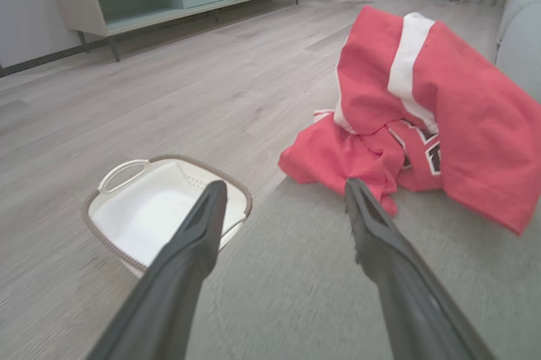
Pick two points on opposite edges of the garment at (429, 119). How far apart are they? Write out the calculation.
True size ≈ 14.2 cm
Endpoints: (405, 188), (458, 37)
Size in pixels = sqrt((458 - 405)^2 + (188 - 37)^2) = 160 px
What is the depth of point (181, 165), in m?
0.66
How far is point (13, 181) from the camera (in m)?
0.84
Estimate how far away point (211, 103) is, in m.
1.23
